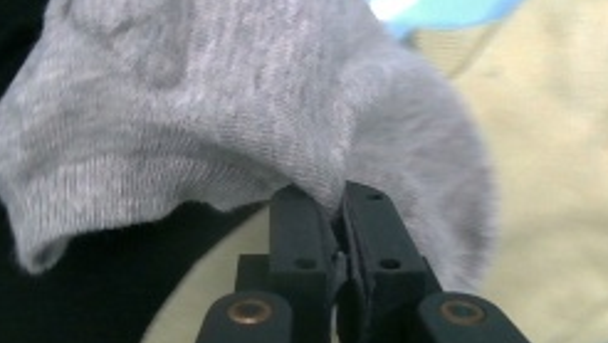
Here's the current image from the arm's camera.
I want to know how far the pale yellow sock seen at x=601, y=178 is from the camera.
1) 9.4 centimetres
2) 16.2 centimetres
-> 2
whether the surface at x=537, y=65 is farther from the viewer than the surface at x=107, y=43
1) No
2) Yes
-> 2
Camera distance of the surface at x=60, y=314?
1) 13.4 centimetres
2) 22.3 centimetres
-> 1
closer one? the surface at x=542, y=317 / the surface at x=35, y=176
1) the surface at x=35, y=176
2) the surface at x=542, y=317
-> 1
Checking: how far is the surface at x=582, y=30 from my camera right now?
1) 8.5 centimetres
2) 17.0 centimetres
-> 2
